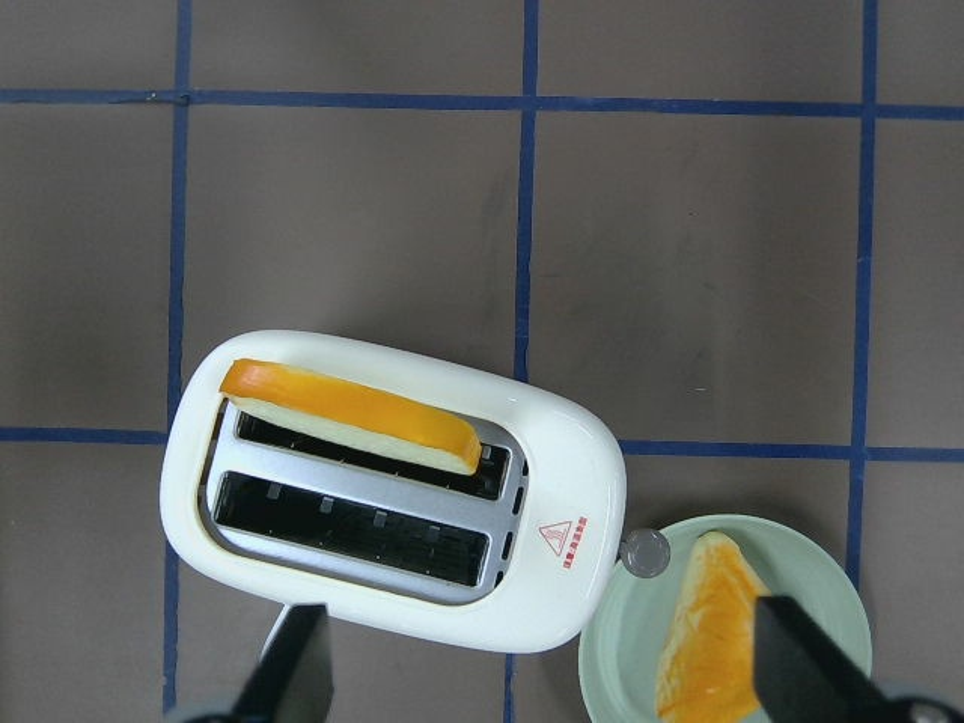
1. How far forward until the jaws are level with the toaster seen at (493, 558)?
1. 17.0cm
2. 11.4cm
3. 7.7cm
1.
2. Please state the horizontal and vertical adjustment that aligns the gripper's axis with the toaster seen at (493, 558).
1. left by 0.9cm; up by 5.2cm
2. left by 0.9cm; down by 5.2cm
2.
